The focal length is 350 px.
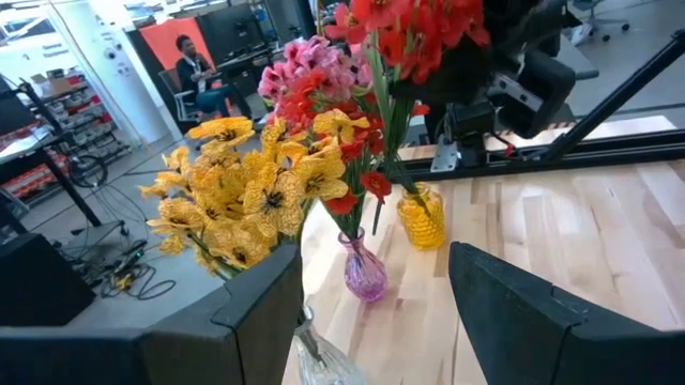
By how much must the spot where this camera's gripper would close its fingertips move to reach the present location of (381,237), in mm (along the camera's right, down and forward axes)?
(55, 57, 515)

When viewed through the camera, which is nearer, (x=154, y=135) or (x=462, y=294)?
(x=462, y=294)

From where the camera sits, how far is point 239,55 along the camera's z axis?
400.2cm

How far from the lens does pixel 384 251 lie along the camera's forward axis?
0.587m

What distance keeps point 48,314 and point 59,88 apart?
13.593 feet

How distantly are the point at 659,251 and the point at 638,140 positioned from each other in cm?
28.8

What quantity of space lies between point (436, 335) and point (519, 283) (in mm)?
389

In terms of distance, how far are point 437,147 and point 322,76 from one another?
54.3cm

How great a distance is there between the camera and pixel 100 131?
5.159m

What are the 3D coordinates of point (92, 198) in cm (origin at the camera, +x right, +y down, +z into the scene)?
(-282.4, 3.0, 383.4)

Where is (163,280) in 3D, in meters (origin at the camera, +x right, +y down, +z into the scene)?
(-1.219, 0.569, 2.305)

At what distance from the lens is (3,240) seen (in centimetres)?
233.5

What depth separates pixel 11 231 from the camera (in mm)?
2510

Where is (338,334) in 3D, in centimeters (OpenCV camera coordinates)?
(-0.9, 18.8, 47.0)

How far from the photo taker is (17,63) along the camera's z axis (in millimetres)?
4524

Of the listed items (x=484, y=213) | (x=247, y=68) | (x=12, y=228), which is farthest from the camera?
(x=247, y=68)

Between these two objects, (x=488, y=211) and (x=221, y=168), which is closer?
(x=221, y=168)

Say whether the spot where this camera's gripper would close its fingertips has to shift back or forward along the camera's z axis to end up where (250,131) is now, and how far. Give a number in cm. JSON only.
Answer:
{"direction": "forward", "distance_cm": 8.9}

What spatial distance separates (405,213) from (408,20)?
1.176ft

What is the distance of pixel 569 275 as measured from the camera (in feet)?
1.448

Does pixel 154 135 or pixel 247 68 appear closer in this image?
pixel 247 68

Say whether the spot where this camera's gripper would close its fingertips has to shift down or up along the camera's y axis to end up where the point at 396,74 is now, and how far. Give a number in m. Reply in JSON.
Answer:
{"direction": "up", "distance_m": 0.111}

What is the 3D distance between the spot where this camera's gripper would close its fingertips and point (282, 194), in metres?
0.077

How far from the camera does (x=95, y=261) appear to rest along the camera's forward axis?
279.4cm

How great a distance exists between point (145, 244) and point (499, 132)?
2.934 m

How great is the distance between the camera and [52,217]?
379.3 centimetres

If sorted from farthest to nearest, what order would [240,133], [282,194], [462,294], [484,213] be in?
[484,213]
[240,133]
[282,194]
[462,294]
